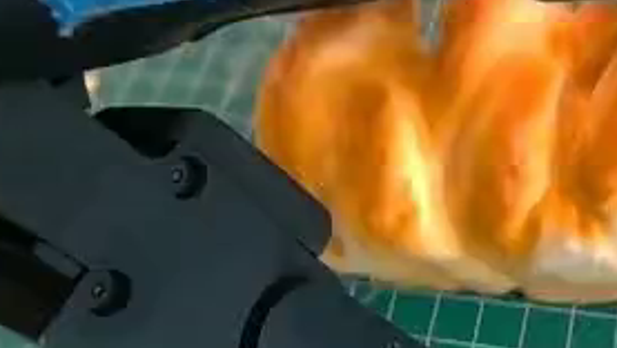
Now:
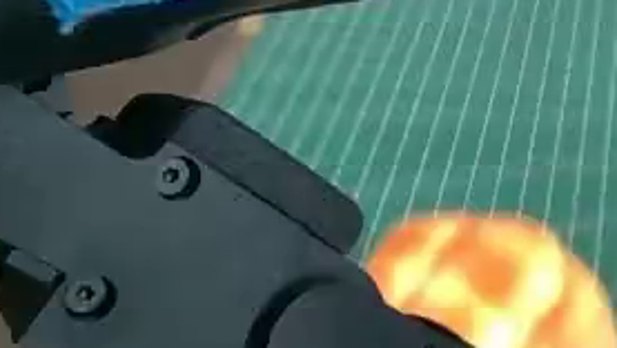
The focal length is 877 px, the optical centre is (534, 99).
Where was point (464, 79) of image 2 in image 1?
out of view
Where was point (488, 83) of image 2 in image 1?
out of view
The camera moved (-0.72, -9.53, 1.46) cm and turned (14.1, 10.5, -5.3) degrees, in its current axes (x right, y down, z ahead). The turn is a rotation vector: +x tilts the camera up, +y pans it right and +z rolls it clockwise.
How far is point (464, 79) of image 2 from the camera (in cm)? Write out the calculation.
Match in image 1: out of view, so can't triangulate
Depth by eye ≈ 35.5 cm
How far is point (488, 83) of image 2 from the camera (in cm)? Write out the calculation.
Match in image 1: out of view, so can't triangulate
Depth by eye ≈ 35.5 cm
